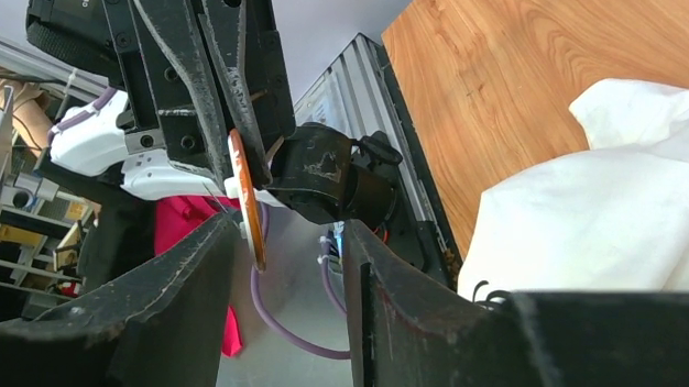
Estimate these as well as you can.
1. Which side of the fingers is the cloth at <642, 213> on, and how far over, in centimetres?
Right 18.7cm.
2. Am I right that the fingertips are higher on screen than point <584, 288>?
Yes.
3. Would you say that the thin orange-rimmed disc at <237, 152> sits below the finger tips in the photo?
No.
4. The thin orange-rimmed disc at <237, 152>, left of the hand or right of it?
Left.
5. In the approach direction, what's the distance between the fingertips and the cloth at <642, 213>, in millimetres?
60mm.
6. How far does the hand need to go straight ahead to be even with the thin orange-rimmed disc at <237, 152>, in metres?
0.011m.
